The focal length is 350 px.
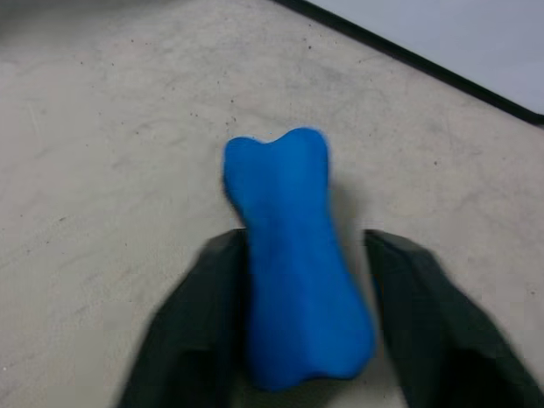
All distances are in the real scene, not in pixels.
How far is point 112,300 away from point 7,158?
6.9 centimetres

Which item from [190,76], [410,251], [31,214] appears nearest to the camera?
[410,251]

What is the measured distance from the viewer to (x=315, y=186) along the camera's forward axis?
10.2 cm

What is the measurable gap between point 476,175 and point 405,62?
2.71 inches

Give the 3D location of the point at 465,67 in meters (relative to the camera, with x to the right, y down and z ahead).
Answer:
(0.088, -0.062, 0.157)

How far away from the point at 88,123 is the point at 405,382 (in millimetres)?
138

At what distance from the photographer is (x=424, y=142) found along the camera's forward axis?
0.482 feet

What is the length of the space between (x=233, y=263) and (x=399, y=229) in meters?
0.066

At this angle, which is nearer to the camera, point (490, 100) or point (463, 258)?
point (463, 258)

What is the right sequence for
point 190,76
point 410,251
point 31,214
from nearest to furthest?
1. point 410,251
2. point 31,214
3. point 190,76

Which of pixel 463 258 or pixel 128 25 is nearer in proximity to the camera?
pixel 463 258

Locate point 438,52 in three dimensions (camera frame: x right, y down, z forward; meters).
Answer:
(0.077, -0.070, 0.159)

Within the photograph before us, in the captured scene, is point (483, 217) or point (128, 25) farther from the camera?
point (128, 25)

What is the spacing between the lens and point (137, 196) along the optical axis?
11.9cm

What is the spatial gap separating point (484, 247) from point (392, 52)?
0.105 meters

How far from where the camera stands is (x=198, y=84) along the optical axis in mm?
152

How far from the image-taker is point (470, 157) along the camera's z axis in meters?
0.145

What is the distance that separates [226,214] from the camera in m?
0.119

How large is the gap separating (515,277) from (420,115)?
0.251ft

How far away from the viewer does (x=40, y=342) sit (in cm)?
9.2

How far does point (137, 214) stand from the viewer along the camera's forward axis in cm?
11.5

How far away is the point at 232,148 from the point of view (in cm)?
11.7

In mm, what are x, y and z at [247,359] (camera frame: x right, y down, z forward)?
(-6, 40, 88)
